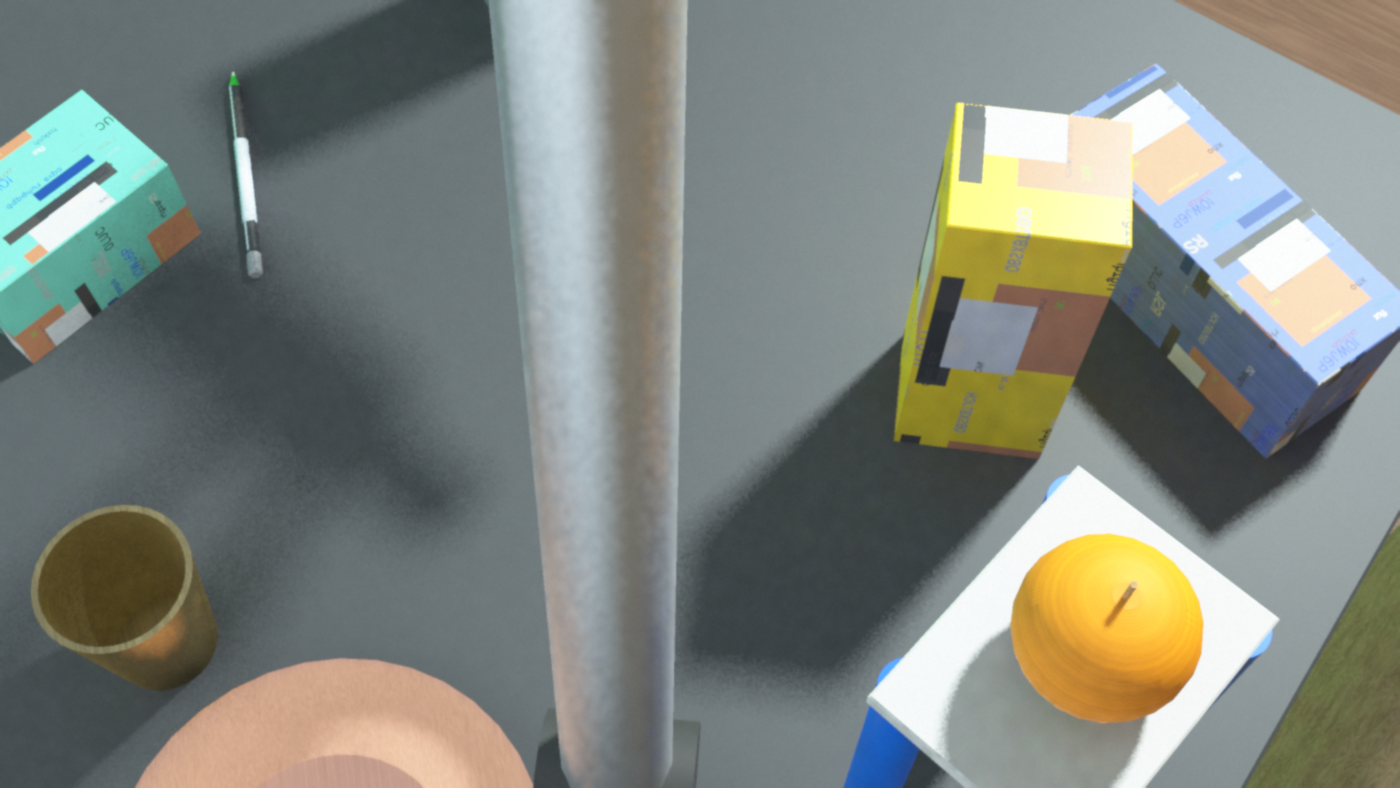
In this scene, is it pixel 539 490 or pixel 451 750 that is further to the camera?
pixel 451 750

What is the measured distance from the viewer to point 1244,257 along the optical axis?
0.793 m

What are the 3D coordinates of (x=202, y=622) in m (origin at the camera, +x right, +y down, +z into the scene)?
(-0.230, 0.106, 0.741)

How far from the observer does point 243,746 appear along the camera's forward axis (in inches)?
29.34

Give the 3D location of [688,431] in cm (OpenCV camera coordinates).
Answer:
(-0.6, 2.0, 83.6)

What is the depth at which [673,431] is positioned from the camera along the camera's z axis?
43.7 cm

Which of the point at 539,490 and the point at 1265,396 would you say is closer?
the point at 539,490

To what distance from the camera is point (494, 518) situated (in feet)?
2.665

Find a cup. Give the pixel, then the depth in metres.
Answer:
(126,596), 0.772 metres

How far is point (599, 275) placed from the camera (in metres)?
0.371

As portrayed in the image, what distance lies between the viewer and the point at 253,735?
747mm

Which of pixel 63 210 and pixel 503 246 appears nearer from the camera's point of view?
pixel 63 210

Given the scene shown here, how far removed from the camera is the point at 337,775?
0.746m

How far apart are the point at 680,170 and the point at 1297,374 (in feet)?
1.636

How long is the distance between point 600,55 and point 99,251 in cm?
59.3

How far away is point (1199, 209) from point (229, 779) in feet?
1.788

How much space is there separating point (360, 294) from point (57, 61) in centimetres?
25.4

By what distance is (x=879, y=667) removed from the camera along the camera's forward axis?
776 mm
